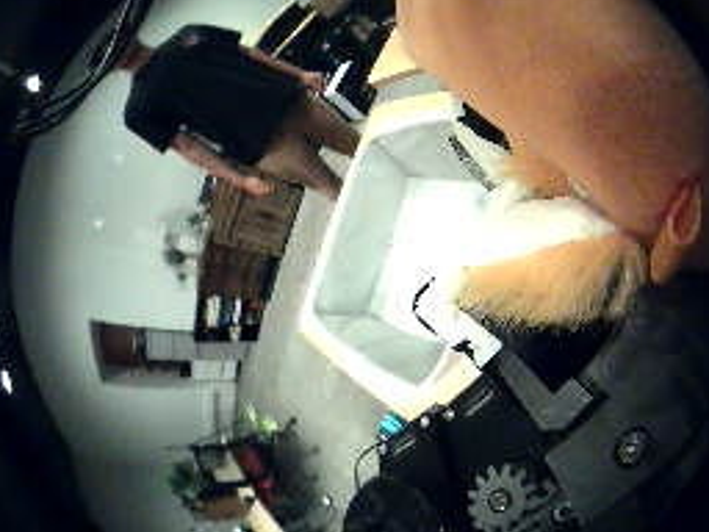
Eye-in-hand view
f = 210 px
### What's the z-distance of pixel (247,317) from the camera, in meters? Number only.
2.417

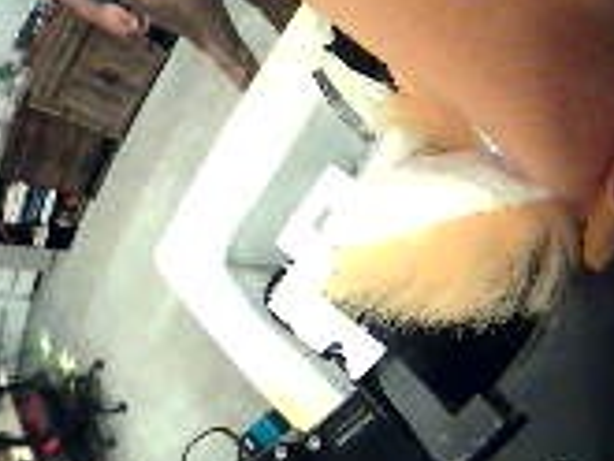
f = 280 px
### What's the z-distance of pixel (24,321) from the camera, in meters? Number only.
2.056

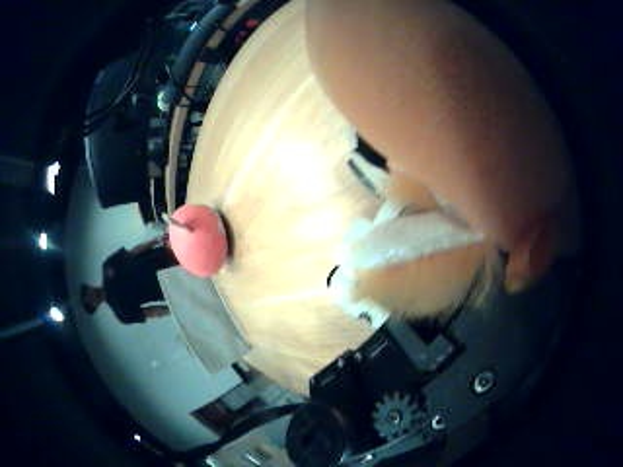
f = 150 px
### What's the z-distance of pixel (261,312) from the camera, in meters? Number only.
0.224

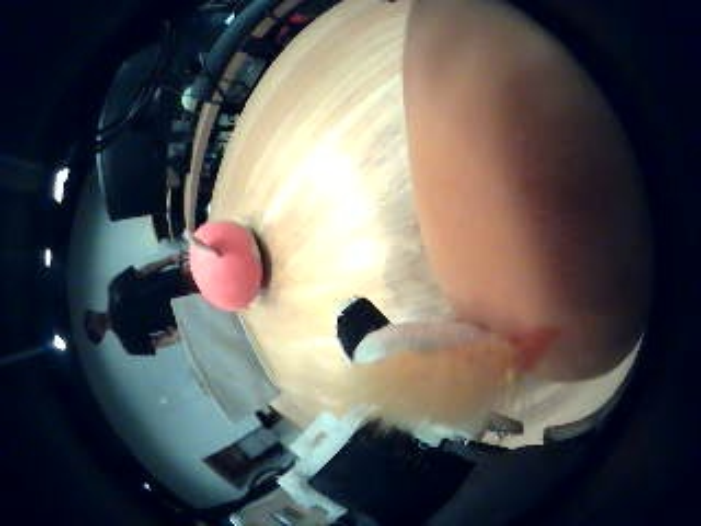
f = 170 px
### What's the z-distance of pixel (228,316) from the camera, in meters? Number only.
0.342

